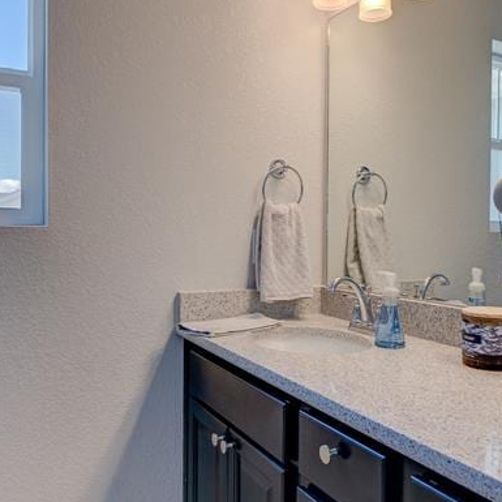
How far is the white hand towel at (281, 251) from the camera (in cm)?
176.2
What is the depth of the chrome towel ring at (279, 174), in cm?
183.3
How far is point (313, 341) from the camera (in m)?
1.623
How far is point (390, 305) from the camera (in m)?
1.406
